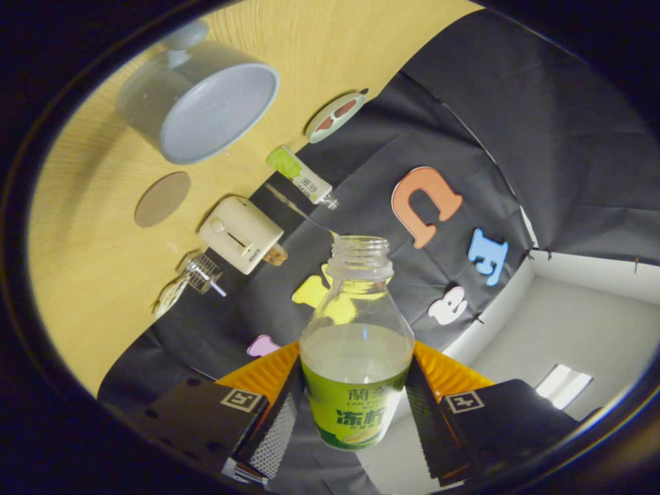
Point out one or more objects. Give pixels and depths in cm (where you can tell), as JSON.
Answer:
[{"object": "table", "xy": [84, 276]}, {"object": "grey cup", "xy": [205, 103]}, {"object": "bottle", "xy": [357, 357], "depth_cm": 8.9}, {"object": "round brown coaster", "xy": [163, 199]}, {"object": "small white toaster", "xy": [241, 234], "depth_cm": 47.2}]

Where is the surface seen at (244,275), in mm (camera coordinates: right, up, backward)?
(-325, -117, -786)

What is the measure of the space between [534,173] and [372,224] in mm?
818

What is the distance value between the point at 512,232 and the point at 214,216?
1406 millimetres

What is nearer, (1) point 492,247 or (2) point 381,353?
(2) point 381,353

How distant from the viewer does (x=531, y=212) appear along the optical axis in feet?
2.648

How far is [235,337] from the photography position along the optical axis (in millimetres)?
842

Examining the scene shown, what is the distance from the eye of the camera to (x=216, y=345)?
82.9 centimetres

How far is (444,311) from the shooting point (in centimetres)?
105.2

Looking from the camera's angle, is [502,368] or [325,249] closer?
[325,249]

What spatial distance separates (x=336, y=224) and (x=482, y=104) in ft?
2.729

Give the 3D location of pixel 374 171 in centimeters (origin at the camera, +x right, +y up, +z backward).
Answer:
(15.3, 31.7, -74.8)

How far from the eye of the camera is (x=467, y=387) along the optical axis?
0.211 feet

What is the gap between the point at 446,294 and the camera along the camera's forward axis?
1014 millimetres

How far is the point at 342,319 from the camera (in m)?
0.100

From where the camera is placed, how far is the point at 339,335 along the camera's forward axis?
0.318 feet

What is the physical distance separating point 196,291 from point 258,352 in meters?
0.426

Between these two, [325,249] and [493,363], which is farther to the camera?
[493,363]
